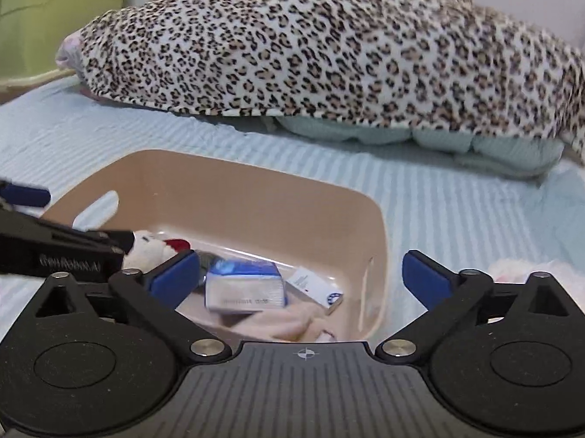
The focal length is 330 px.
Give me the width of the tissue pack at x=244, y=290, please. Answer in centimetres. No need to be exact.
6 cm
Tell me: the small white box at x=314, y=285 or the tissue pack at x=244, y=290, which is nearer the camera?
the tissue pack
